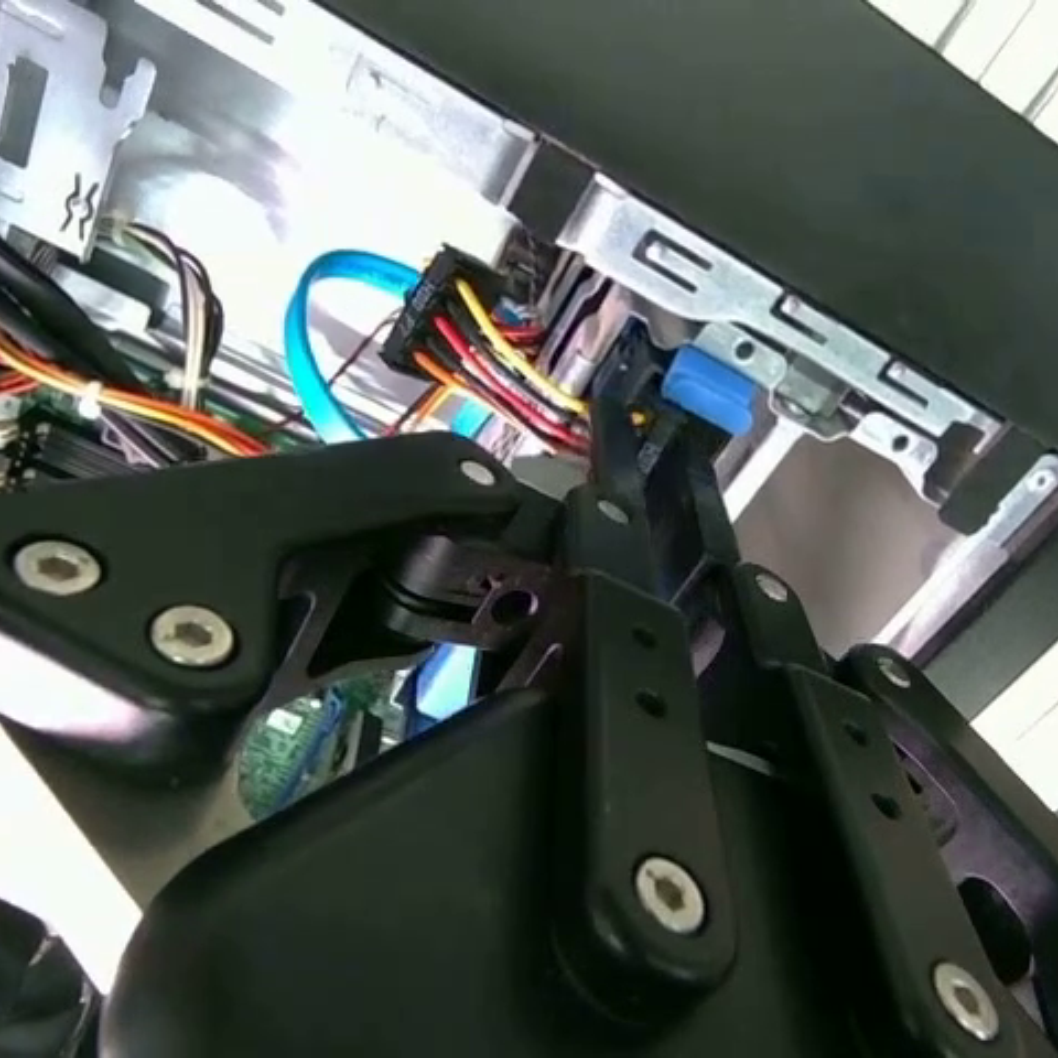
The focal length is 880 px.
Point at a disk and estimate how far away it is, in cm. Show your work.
Pixel: (710, 391)
Edge pixels: (668, 366), (755, 415)
Span in the image = √((755 - 668)² + (415 - 366)²) = 100 px
Actual span ≈ 1.8 cm
Depth = focal length · actual span / span in the image = 880 · 1.8 / 100 = 15.8 cm
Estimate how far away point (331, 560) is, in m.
0.09
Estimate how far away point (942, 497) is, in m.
0.16
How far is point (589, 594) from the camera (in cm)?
9.6
